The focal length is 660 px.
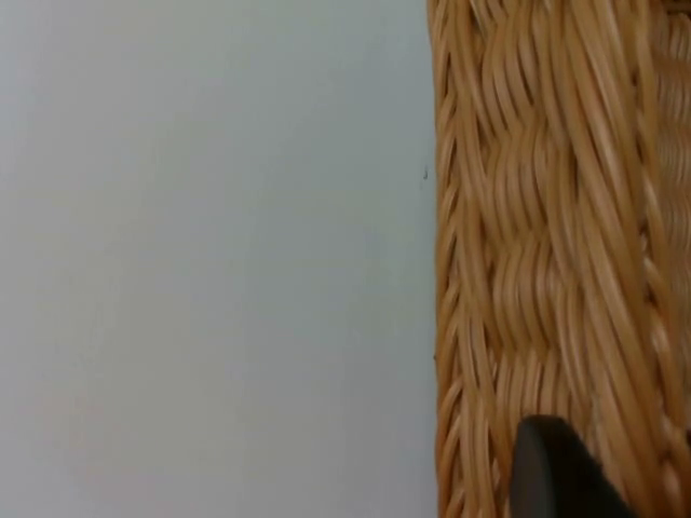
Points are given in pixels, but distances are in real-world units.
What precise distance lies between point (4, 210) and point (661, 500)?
20.7 centimetres

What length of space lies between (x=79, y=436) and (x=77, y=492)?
17 mm

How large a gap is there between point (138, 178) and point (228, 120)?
0.043 meters

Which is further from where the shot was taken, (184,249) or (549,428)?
(184,249)

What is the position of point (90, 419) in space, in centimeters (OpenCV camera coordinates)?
(-8.4, 4.8, 21.7)

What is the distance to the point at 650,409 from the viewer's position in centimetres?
11.0

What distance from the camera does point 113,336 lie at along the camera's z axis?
224mm

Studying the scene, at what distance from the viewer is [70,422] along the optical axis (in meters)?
0.214

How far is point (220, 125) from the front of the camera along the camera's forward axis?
254mm

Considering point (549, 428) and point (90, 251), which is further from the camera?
point (90, 251)

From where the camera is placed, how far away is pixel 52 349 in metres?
0.222

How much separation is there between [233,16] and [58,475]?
18.0cm

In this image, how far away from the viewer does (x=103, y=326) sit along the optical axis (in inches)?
8.77

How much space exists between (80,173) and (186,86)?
0.166ft

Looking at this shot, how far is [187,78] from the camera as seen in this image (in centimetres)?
25.0

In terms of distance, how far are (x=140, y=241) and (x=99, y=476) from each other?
79mm

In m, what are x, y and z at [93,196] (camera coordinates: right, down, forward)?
(-0.088, -0.026, 0.230)

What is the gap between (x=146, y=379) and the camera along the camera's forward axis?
0.226 metres

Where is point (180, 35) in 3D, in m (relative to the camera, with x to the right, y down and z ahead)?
(-0.064, -0.090, 0.255)

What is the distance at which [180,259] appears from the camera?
0.782 ft
